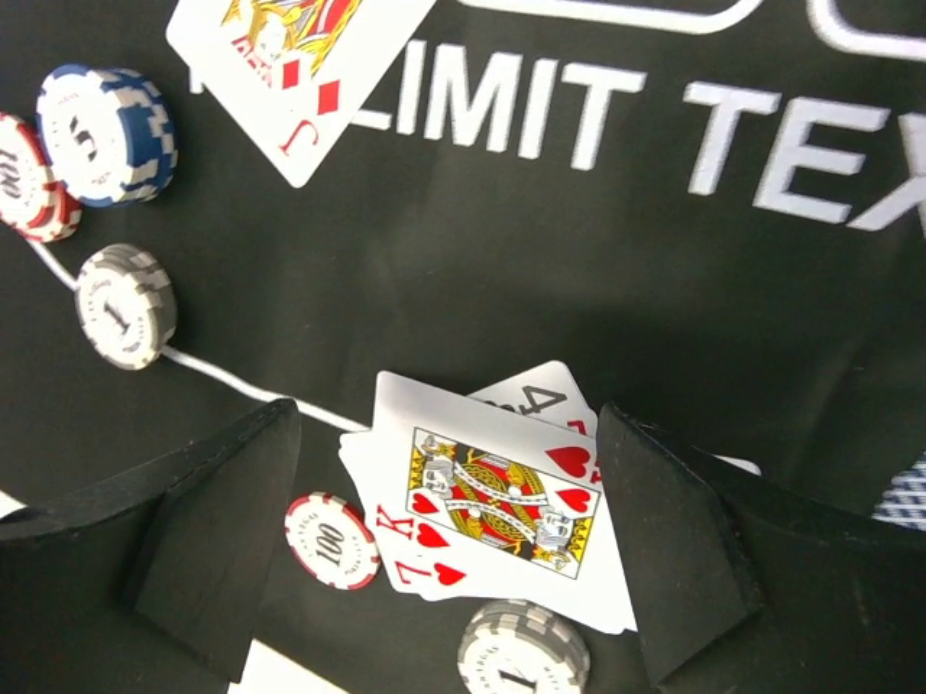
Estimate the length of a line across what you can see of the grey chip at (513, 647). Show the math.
Physical span ~ 4.0 cm
Endpoints: (459, 647), (586, 647)
Span in the image = 586 - 459 = 127 px
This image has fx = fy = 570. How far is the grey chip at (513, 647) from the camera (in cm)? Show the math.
Depth = focal length * physical span / span in the image = 570 * 4.0 / 127 = 18.0 cm
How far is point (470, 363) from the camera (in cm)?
16.1
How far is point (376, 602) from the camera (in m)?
0.210
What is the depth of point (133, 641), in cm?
7.2
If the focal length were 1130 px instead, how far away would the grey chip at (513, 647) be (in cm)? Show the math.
Depth = focal length * physical span / span in the image = 1130 * 4.0 / 127 = 35.6 cm
